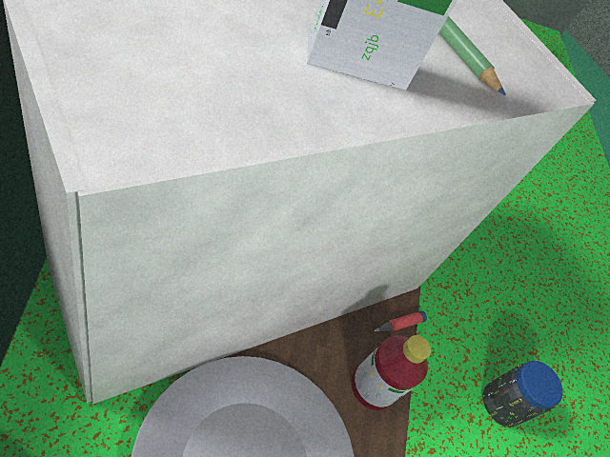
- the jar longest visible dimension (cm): 10.9
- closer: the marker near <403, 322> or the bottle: bottle
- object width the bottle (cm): 6.2
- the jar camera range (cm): 70.9
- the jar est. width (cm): 6.6
